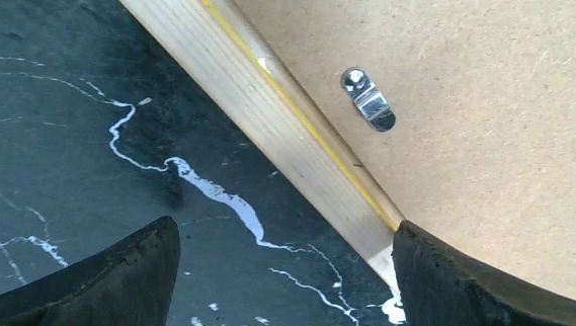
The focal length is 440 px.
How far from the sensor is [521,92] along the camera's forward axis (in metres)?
0.138

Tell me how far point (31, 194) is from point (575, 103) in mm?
181

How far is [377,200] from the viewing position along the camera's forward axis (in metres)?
0.146

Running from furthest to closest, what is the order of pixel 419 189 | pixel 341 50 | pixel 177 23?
pixel 419 189 → pixel 341 50 → pixel 177 23

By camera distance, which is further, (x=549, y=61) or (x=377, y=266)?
(x=377, y=266)

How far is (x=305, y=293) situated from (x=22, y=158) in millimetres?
119

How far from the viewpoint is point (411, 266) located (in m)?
0.125

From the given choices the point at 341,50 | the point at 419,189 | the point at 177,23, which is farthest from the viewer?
the point at 419,189

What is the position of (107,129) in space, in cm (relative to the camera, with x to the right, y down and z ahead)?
(-5.6, -1.0, 13.6)

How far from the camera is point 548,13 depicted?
0.128 m

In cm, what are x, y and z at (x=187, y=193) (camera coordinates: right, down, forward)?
(-3.5, 1.1, 15.2)

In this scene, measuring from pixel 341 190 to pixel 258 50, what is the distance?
0.050 m

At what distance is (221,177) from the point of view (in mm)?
151

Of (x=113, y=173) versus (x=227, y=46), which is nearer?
(x=227, y=46)

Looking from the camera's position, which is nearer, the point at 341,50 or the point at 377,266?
the point at 341,50

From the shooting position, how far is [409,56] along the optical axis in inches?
5.04

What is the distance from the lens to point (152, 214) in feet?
0.507

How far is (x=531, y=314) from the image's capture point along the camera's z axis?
6.8 centimetres

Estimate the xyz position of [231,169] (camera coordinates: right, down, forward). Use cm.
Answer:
(-1.9, 0.2, 15.0)

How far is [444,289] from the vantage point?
0.323 feet

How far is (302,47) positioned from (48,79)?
7.3 centimetres

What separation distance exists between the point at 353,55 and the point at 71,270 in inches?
3.60
